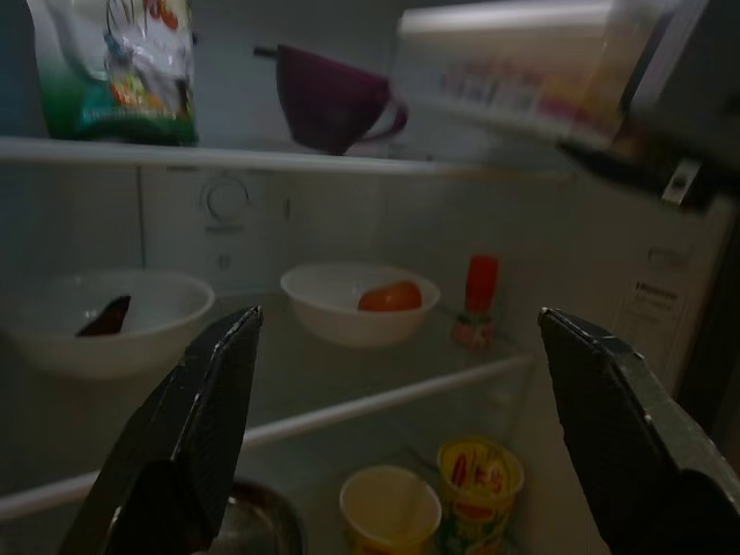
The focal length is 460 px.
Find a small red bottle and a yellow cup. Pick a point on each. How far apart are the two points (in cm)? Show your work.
Small red bottle: at (474, 324), depth ≈ 44.9 cm
Yellow cup: at (481, 474), depth ≈ 46.5 cm
Gap across the image ≈ 15.5 cm
Depth gap = 46.5 - 44.9 = 1.6 cm
Distance = √(gap across the image² + depth gap²) = √(15.5² + 1.6²) = 15.6 cm
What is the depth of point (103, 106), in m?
0.23
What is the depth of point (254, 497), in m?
0.42
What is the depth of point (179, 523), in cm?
6.9
